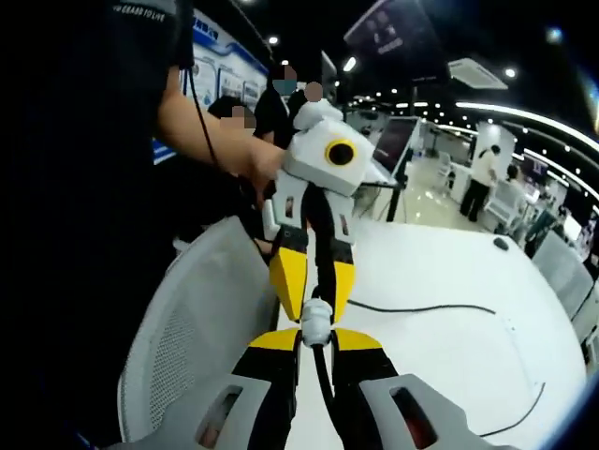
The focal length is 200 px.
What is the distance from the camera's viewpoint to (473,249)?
1.856 ft

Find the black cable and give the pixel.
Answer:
[325, 378]

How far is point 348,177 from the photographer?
0.573 feet

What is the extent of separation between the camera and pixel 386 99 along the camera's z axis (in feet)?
14.436

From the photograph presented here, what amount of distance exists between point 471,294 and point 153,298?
0.661 m

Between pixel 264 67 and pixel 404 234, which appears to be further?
pixel 264 67

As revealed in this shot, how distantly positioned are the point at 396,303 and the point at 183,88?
2107 mm

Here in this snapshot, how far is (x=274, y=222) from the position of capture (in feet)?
0.506

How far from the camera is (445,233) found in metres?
0.645

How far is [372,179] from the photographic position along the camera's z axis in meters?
0.623

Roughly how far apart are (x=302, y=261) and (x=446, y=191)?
482.5 centimetres

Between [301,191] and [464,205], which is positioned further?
[464,205]

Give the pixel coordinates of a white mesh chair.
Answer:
(182, 328)

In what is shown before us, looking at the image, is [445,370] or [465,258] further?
[465,258]

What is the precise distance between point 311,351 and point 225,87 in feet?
8.962

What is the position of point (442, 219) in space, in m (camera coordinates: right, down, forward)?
(2.098, -0.207, 2.595)

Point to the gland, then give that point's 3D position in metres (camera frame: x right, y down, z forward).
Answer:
[318,320], at (0.007, 0.055, 0.116)

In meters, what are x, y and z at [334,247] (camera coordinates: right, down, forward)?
(0.023, 0.013, 0.168)

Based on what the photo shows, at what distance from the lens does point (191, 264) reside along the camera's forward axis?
0.239 metres

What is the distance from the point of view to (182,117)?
232 millimetres
